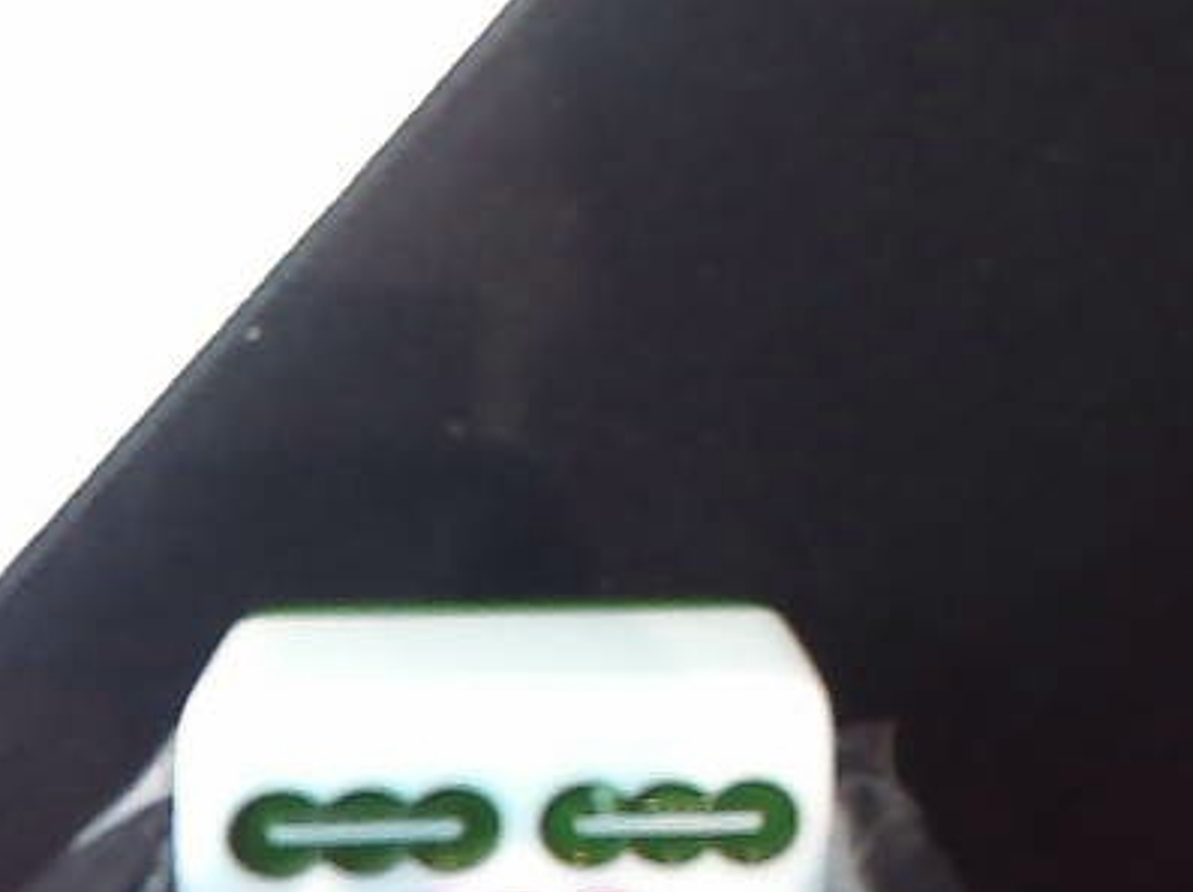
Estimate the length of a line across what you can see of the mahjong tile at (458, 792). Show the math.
Physical size ≈ 4.4 cm
Endpoints: (172, 792), (836, 792)
Size in pixels = 836 − 172 = 664 px
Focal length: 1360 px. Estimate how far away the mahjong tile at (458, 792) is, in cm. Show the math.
Distance = focal length × physical size ÷ size in pixels = 1360 × 4.4 ÷ 664 = 9.0 cm
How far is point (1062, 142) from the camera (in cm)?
10.9
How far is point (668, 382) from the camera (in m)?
0.116
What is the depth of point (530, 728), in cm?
9.3
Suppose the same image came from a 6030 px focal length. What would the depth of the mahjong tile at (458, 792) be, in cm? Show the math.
Distance = focal length × physical size ÷ size in pixels = 6030 × 4.4 ÷ 664 = 40.0 cm
